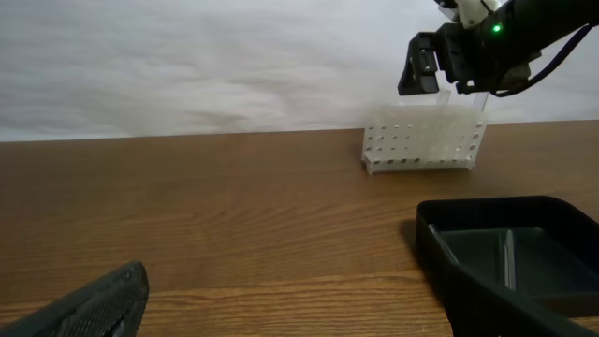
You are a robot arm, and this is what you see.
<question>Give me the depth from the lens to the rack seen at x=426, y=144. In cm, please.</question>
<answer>47.5 centimeters.</answer>
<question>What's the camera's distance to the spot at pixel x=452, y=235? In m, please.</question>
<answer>0.361 meters.</answer>
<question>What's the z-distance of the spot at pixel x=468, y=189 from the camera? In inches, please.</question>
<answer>17.7 inches.</answer>
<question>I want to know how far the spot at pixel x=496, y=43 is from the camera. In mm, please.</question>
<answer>294 millimeters.</answer>
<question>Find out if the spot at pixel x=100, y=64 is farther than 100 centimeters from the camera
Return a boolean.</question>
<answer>False</answer>
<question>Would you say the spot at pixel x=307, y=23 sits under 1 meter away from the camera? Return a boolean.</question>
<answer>True</answer>
